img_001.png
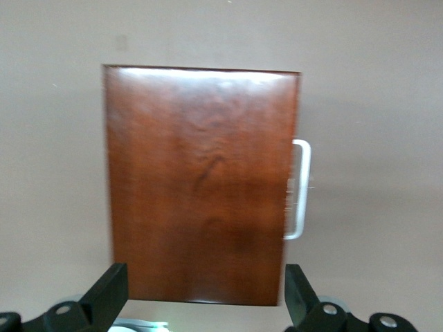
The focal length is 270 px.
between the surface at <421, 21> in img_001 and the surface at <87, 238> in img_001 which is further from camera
surface at <87, 238> in img_001
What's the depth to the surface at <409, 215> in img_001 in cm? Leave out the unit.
59
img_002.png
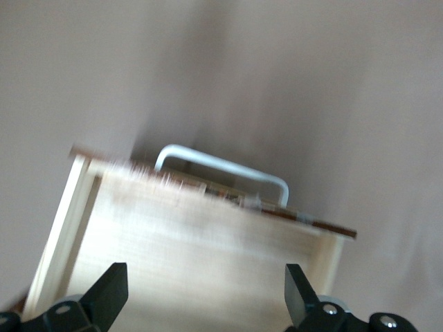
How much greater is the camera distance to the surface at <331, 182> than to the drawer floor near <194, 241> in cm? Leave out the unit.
15
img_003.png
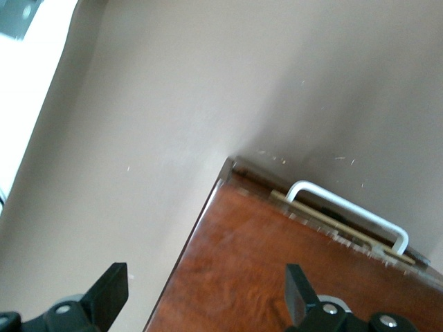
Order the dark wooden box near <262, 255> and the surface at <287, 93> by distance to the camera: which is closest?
dark wooden box near <262, 255>
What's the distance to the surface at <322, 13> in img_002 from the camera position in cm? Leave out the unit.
49
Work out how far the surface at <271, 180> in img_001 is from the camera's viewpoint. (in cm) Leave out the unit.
37
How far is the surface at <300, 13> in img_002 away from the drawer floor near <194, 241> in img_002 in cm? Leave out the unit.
44
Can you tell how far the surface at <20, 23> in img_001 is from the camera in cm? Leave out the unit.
53
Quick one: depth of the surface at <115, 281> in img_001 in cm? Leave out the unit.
14
